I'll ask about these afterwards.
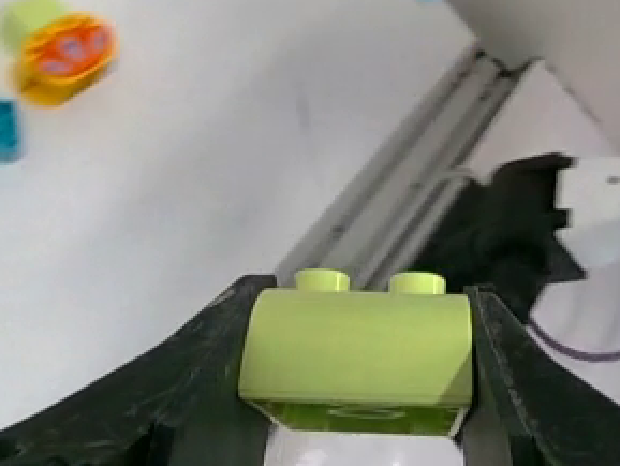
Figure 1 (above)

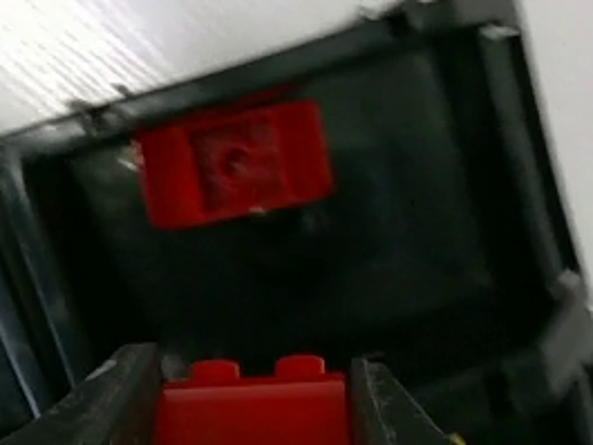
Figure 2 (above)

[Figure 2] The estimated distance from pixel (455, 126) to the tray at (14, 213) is 16.9 cm.
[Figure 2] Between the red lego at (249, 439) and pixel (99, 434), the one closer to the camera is pixel (99, 434).
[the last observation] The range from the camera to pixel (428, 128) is 33.9 cm.
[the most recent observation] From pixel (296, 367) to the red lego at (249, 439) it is 1.8 cm.
